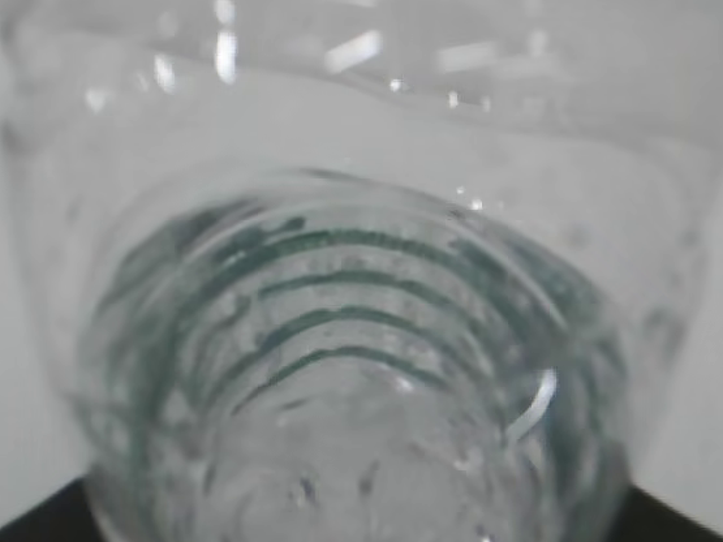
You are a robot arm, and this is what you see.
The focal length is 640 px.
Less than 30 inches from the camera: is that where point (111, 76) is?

yep

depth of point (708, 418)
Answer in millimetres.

about 247 millimetres

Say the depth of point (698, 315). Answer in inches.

about 11.6 inches

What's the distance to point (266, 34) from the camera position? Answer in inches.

about 14.6 inches

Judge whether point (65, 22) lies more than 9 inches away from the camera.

yep

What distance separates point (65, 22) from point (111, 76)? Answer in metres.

about 0.058 metres

